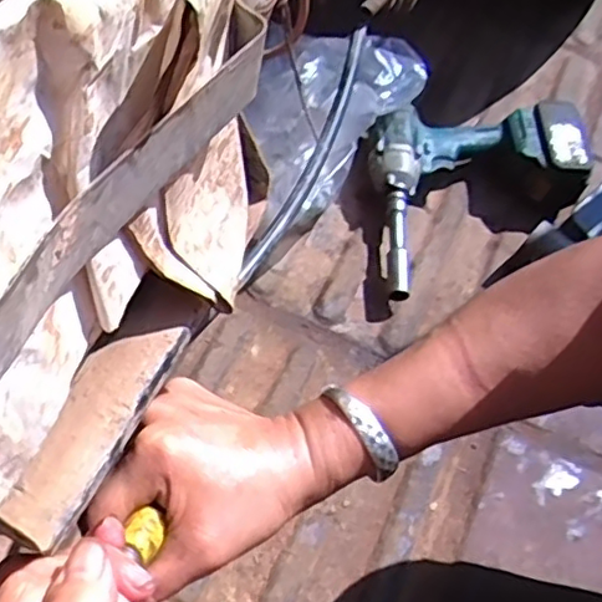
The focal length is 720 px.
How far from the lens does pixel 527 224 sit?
0.844 m

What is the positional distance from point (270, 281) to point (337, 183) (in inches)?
5.30

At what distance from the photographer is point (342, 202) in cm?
82.7

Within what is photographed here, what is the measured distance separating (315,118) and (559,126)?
0.377m

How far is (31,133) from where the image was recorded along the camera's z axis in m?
0.193

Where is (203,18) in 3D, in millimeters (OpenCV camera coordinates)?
(-27, -77, 199)

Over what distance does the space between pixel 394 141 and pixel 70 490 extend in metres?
0.627

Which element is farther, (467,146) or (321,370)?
(467,146)

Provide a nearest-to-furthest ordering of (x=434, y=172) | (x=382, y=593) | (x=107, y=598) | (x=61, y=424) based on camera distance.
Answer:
(x=107, y=598) → (x=61, y=424) → (x=382, y=593) → (x=434, y=172)

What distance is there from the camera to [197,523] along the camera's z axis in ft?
0.971

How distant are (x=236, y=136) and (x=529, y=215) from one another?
59.9cm

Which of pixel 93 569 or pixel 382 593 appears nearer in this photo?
pixel 93 569

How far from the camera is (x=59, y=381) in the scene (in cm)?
23.5

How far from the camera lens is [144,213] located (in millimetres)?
254

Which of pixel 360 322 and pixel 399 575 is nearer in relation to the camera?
pixel 399 575

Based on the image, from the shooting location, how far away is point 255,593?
588mm

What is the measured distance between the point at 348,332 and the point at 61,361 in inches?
20.57

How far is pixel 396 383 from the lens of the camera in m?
0.334

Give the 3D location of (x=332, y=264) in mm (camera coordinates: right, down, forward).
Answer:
(35, -40, 788)

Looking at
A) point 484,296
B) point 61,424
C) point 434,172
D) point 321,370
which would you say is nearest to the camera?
point 61,424

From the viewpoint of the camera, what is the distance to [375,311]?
762mm

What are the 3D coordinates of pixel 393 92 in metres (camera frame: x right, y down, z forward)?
(0.088, -0.197, 0.693)

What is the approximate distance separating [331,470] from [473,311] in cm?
10.0
